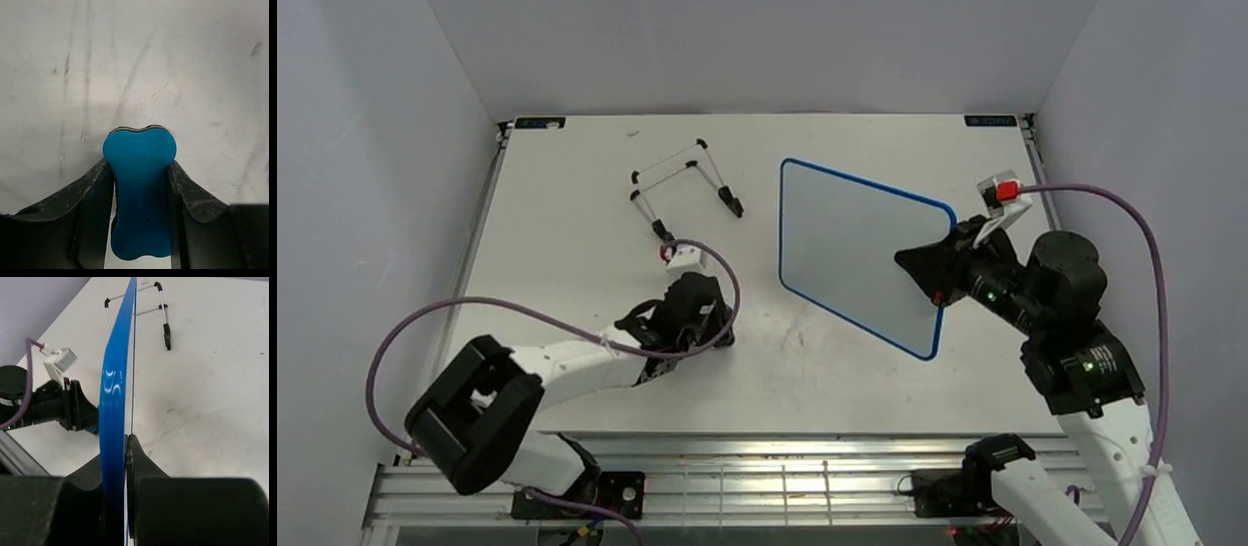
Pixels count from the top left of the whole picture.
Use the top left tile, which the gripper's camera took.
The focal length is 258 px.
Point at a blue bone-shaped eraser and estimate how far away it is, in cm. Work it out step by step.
Pixel: (140, 173)
Edges: (138, 131), (148, 254)
Size in pixels = sqrt((148 - 138)**2 + (254 - 131)**2) = 123 px
Real size ~ 6.8 cm
Depth = focal length * real size / size in pixels = 258 * 6.8 / 123 = 14.3 cm
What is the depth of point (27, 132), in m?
0.163
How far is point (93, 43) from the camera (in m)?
0.174
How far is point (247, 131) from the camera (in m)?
0.221
